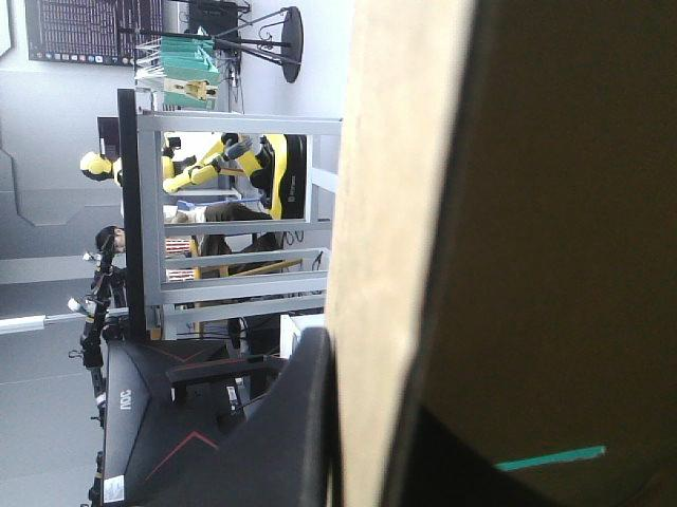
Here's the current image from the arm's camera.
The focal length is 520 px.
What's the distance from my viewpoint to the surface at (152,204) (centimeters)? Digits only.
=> 168
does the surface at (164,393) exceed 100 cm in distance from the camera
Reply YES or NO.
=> YES
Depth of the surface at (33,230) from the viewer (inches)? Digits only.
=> 189
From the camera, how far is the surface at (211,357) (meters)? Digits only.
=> 1.76
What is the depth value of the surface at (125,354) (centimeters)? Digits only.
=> 173
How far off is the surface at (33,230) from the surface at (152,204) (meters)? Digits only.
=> 3.78
